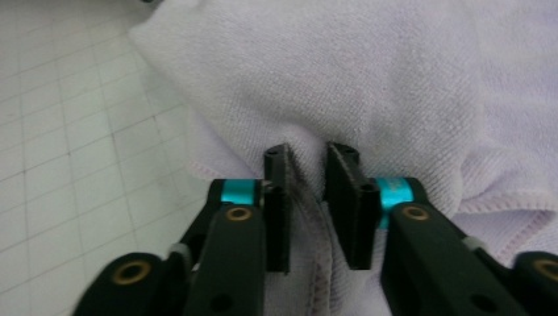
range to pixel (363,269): 8.0 cm
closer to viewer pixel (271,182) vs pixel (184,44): pixel (271,182)
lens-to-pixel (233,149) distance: 11.6 cm
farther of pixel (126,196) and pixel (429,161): pixel (126,196)
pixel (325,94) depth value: 9.9 cm
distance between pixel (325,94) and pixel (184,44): 7.1 cm
